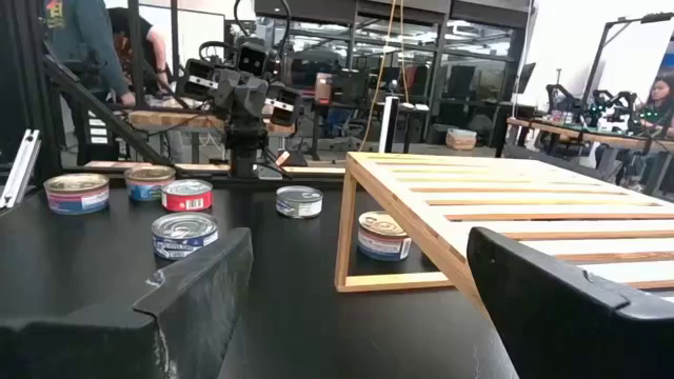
Camera-to-spot at pixel (558,43) range?
[A] 6.00 m [B] 3.95 m [C] 2.60 m [D] 9.10 m
Answer:
[B]
What is the true 3D distance from the spot at pixel (201,30) to the spot at pixel (258,242)?
[A] 5.81 m [B] 3.92 m
Answer:
[B]
Give me the depth of the spot at pixel (258,242).
[A] 1.04 m [B] 0.51 m
Answer:
[B]
farther from camera: the spot at pixel (455,98) or the spot at pixel (201,30)?
[A] the spot at pixel (455,98) [B] the spot at pixel (201,30)
Answer:
[A]
Depth of the spot at pixel (659,186) from the viewer?
[A] 2.75 m [B] 1.63 m
Answer:
[A]
Work out how far the spot at pixel (178,277) is from the camera's viewpoint.
[A] 0.07 m [B] 0.12 m
Answer:
[A]
Work out how far the spot at pixel (646,180) is from the camera's viewpoint.
[A] 4.31 m [B] 11.08 m [C] 6.91 m [D] 2.69 m
Answer:
[D]
How far apart are the spot at pixel (455,98) and the spot at pixel (659,186) in real space, point to point?
[A] 2.46 m [B] 4.02 m
Answer:
[A]
